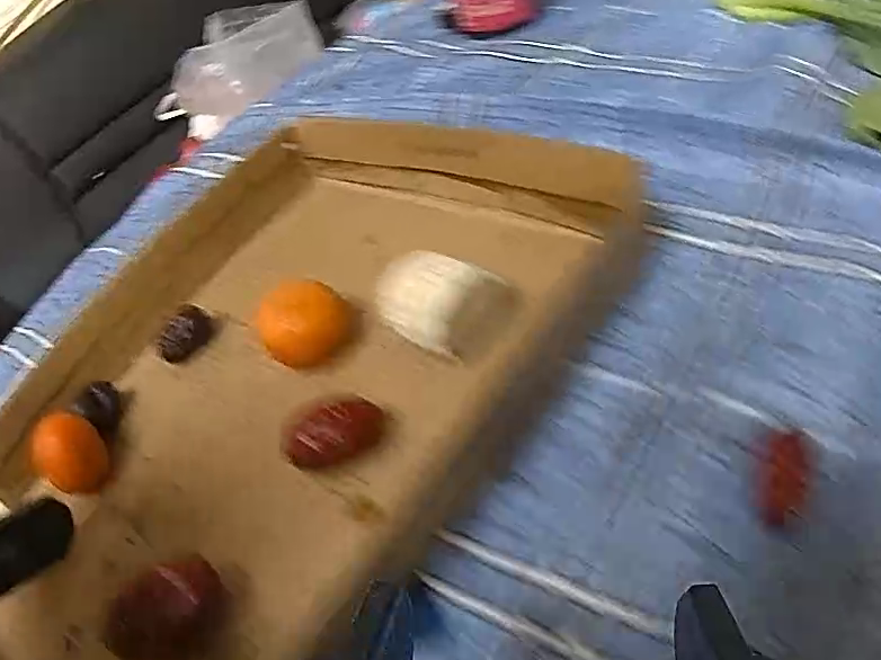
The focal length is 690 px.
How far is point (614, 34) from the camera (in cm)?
37.4
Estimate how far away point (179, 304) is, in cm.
29.9
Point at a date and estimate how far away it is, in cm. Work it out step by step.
Position in the image: (334, 431)
Edge pixels: (282, 452), (384, 411)
Apparent size = √((384 - 282)² + (452 - 411)²) = 110 px
True size ≈ 3.6 cm
Depth = focal length · true size / apparent size = 690 · 3.6 / 110 = 22.6 cm
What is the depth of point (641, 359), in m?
0.223
